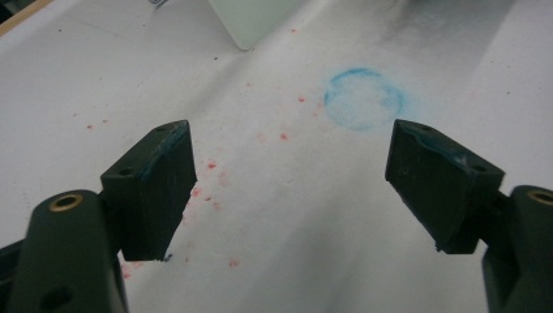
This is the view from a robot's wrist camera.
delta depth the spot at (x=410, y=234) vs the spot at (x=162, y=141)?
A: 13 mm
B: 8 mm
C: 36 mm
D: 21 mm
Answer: C: 36 mm
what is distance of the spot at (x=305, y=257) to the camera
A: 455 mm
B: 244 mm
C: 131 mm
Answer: C: 131 mm
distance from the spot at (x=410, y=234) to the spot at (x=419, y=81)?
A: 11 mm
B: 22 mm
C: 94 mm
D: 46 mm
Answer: C: 94 mm
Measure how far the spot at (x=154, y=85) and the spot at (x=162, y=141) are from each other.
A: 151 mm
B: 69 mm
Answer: A: 151 mm
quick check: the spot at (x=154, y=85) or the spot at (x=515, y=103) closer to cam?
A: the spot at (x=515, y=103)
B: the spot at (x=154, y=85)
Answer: A: the spot at (x=515, y=103)
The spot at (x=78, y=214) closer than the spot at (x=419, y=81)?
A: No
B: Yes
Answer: B: Yes
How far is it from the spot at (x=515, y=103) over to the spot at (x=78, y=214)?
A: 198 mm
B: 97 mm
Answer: A: 198 mm
